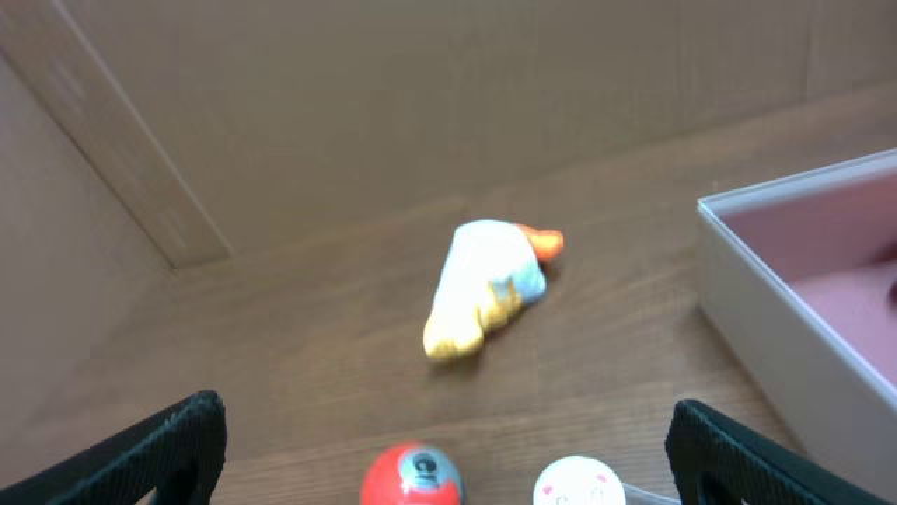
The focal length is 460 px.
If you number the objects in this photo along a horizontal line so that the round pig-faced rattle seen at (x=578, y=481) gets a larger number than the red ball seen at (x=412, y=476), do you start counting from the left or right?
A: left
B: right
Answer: A
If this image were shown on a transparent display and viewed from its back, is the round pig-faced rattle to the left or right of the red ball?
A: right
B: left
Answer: B
